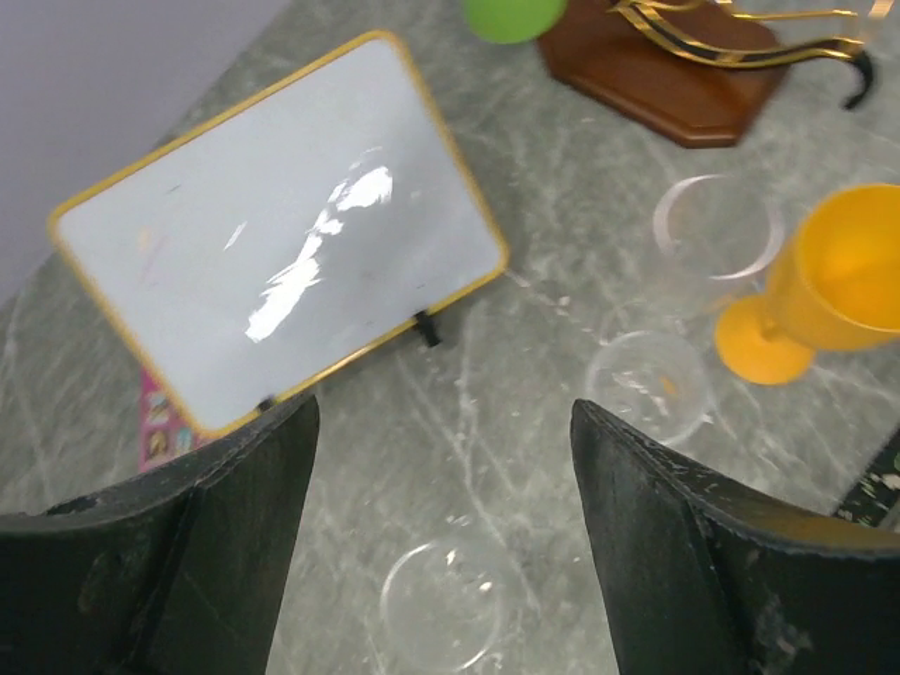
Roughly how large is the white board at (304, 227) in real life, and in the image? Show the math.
True size ≈ 29.8 cm
Opposite edges: (121, 332), (452, 144)
Apparent size = sqrt((452 - 121)^2 + (332 - 144)^2) = 381 px
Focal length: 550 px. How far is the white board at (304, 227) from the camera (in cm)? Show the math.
Depth = focal length * true size / apparent size = 550 * 29.8 / 381 = 43.0 cm
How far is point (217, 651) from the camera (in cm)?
8.9
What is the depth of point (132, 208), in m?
0.41
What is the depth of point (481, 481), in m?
0.45
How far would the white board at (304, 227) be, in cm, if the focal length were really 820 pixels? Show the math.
Depth = focal length * true size / apparent size = 820 * 29.8 / 381 = 64.1 cm
